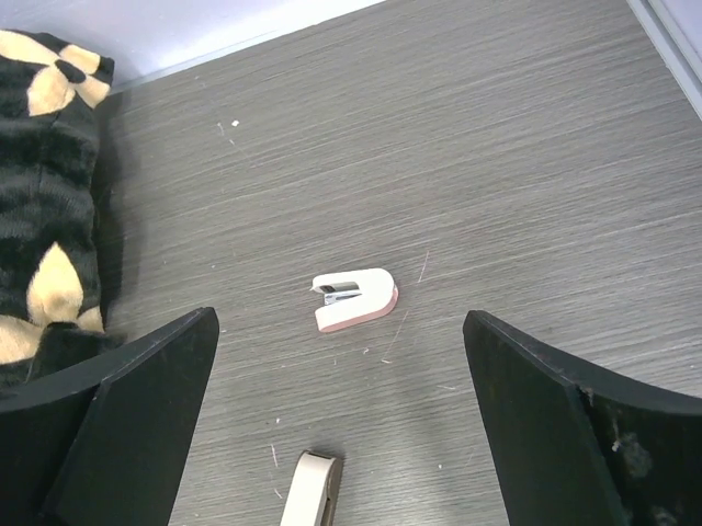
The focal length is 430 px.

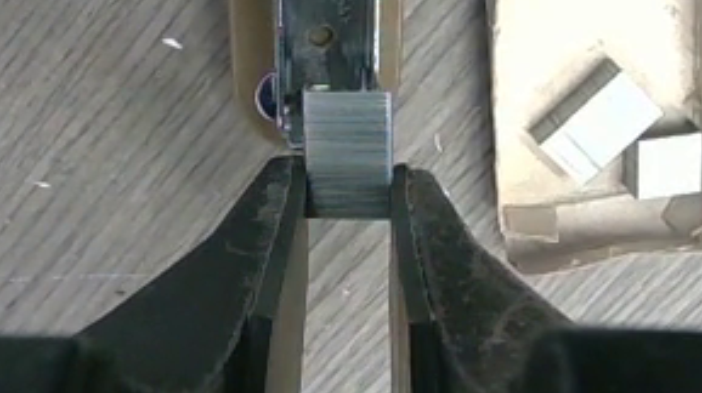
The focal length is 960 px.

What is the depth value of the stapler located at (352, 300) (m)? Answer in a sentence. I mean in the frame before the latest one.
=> It's roughly 0.326 m from the lens.
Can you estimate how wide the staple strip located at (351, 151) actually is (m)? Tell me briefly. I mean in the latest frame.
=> Around 0.012 m across.
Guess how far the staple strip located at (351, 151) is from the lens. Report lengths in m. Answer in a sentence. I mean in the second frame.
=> The camera is 0.134 m from the staple strip located at (351, 151).
